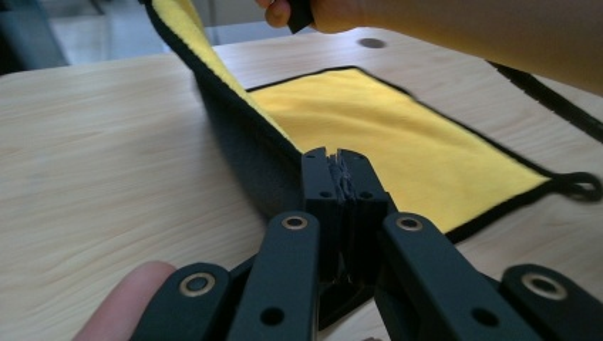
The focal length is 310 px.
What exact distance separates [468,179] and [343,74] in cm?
23.4

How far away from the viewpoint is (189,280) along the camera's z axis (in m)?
0.06

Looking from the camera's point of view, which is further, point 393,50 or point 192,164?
point 393,50

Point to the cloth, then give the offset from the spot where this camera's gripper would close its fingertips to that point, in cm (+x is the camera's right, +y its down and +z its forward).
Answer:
(384, 135), offset (8.0, -4.0, 22.3)

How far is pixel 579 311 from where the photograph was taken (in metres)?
0.05

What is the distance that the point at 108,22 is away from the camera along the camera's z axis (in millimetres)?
2376

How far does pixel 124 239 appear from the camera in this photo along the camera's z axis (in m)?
0.23

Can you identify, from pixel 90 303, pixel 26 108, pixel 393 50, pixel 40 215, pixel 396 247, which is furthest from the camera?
pixel 393 50

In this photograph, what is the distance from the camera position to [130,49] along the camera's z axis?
6.617ft

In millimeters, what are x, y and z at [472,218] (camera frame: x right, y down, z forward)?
(140, 39, 251)

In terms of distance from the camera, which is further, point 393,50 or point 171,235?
point 393,50

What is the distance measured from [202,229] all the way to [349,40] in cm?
43.8

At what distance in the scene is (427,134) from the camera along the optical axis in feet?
1.11

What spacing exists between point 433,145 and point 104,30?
8.791ft

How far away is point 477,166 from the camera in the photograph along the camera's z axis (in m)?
0.30

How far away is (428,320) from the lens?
5.3 centimetres

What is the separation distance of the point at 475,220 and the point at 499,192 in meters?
0.05

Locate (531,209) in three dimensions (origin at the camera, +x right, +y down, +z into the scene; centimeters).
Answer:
(19.5, 3.3, 26.1)
